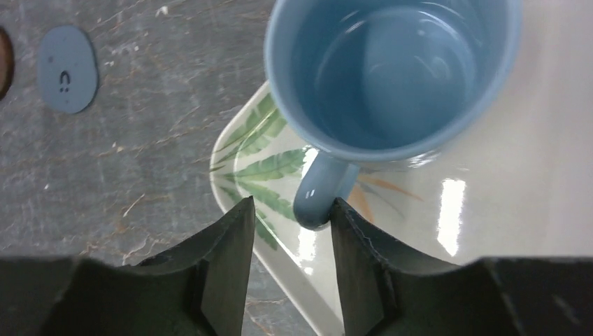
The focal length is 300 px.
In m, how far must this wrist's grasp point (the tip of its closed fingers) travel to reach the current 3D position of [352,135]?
0.070

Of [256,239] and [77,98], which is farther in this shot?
[77,98]

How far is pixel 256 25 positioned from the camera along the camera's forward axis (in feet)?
0.740

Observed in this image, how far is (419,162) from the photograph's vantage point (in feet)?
0.601

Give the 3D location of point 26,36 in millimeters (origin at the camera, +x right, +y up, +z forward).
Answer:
(-279, 137, 311)

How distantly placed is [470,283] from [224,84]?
9.01 inches

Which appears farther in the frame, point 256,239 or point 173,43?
point 173,43

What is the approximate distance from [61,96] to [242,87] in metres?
0.200

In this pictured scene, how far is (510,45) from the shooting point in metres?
0.095

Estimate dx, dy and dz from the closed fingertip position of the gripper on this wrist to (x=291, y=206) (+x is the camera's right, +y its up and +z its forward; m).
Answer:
(-0.001, -0.010, 0.069)

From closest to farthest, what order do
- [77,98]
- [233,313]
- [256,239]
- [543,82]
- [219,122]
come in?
1. [233,313]
2. [543,82]
3. [256,239]
4. [219,122]
5. [77,98]

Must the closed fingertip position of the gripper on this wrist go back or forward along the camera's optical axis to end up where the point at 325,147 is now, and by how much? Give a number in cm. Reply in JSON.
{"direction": "back", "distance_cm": 2.8}

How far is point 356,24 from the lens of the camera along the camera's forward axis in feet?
0.619

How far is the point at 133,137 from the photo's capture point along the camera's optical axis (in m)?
0.270

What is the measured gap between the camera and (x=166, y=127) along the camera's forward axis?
258 millimetres

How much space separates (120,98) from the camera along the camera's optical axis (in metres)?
0.273

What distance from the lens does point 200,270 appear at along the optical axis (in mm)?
68

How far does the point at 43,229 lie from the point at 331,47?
34.6cm

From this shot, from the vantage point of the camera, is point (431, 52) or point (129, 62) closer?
point (431, 52)

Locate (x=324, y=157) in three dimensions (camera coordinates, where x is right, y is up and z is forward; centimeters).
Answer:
(1.4, 0.6, 14.1)

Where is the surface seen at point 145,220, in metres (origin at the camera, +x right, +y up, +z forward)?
(-0.135, -0.047, 0.270)

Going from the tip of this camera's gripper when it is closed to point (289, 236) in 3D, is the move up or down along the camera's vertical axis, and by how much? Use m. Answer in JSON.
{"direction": "down", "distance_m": 0.032}

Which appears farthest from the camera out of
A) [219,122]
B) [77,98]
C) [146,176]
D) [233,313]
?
[77,98]

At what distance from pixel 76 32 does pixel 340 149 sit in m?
0.305

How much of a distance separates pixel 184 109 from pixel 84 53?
127 mm

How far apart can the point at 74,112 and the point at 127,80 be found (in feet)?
0.235

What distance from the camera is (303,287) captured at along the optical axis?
0.215 m
